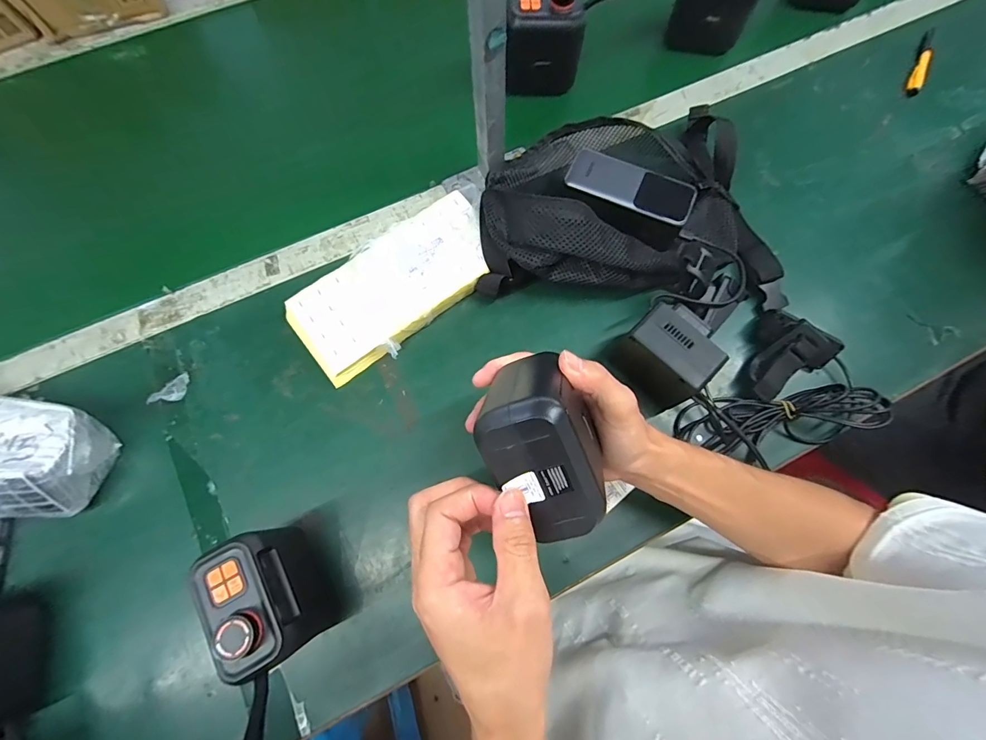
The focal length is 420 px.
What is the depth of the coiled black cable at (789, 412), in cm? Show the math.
Opposite edges: (682, 440), (877, 391)
Physical size ≈ 19.0 cm
Size in the image = √((877 - 682)² + (440 - 391)²) = 201 px
Distance from the camera = focal length × physical size / size in the image = 420 × 19.0 / 201 = 39.7 cm
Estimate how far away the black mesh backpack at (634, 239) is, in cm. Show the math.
Opposite edges: (481, 245), (777, 259)
Physical size ≈ 30.6 cm
Size in the image = √((777 - 481)² + (259 - 245)²) = 296 px
Distance from the camera = focal length × physical size / size in the image = 420 × 30.6 / 296 = 43.4 cm
